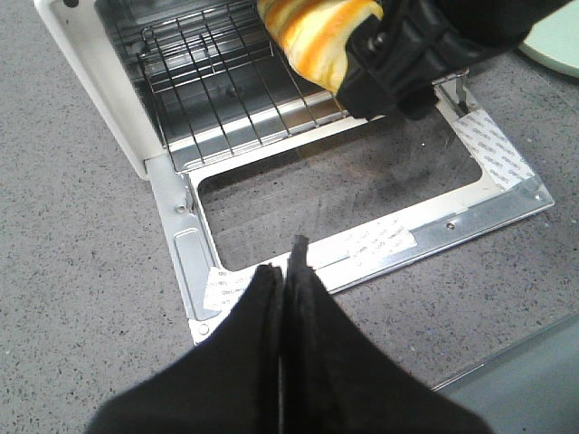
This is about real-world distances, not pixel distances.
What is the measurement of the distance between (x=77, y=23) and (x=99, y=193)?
0.627 ft

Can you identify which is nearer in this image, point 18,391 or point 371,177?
point 18,391

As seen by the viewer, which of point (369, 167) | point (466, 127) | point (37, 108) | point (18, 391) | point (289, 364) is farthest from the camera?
point (37, 108)

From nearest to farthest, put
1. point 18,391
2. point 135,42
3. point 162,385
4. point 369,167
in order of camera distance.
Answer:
point 162,385, point 18,391, point 369,167, point 135,42

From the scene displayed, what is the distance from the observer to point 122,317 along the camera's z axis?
0.347 meters

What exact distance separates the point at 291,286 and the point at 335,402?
5.5 cm

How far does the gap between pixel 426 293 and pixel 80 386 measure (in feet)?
0.867

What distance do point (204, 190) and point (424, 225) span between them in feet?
0.640

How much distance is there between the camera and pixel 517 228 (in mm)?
367

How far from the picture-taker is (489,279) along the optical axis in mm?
346

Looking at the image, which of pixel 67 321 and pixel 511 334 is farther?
pixel 67 321

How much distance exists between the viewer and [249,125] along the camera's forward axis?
38.7 cm

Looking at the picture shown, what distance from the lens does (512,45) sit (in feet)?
0.685

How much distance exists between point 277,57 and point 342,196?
15.6cm

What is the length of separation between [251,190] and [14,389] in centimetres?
23.4

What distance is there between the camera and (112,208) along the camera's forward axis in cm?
40.1

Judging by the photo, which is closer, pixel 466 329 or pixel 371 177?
pixel 466 329

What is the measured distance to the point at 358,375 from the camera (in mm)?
68

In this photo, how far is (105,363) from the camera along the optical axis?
33.0 centimetres

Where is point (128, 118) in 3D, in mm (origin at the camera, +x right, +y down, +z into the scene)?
(-119, -57, 327)

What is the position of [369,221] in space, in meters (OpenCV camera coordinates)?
(0.061, 0.019, 0.342)

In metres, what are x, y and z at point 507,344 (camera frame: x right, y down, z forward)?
(0.156, 0.105, 0.321)

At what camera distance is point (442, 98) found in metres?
0.397
